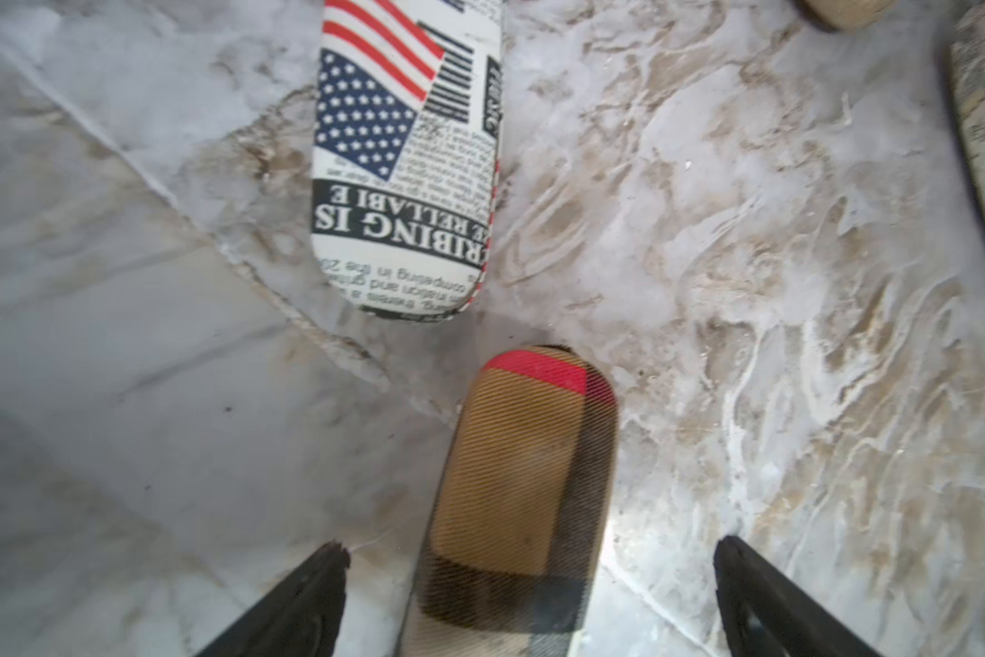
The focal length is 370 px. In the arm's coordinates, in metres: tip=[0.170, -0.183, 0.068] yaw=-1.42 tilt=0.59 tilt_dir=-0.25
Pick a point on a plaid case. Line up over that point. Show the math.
Plaid case: at (506, 567)
Where the gripper would land: (508, 521)
Offset right in the picture ≈ 0.000 m
Offset up in the picture ≈ -0.013 m
Picture right, in the arm's axes = (cos(yaw), sin(yaw)) = (cos(-1.42), sin(-1.42)) = (0.150, -0.989)
Picture up, in the arm's axes = (-sin(yaw), cos(yaw)) = (0.989, 0.150)
Move = offset right × picture right + offset up × picture up = 0.000 × (0.150, -0.989) + (-0.013) × (0.989, 0.150) = (-0.013, -0.002) m
New position = tip + move = (0.170, -0.183) + (-0.013, -0.002) = (0.157, -0.185) m
Distance to move = √((-0.013)² + (-0.002)²) = 0.013 m
Lined up already (within 0.02 m)? 0.013 < 0.02, so yes
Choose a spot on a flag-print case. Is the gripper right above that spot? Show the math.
Flag-print case: at (409, 57)
Where the gripper would land: (508, 521)
Offset right in the picture ≈ -0.032 m
Offset up in the picture ≈ 0.142 m
Picture right, in the arm's axes = (cos(yaw), sin(yaw)) = (cos(-1.42), sin(-1.42)) = (0.150, -0.989)
Picture up, in the arm's axes = (-sin(yaw), cos(yaw)) = (0.989, 0.150)
Move = offset right × picture right + offset up × picture up = -0.032 × (0.150, -0.989) + 0.142 × (0.989, 0.150) = (0.136, 0.053) m
New position = tip + move = (0.170, -0.183) + (0.136, 0.053) = (0.306, -0.130) m
Distance to move = √(0.136² + 0.053²) = 0.146 m
Lined up (within 0.02 m)? 0.146 ≥ 0.02, so no
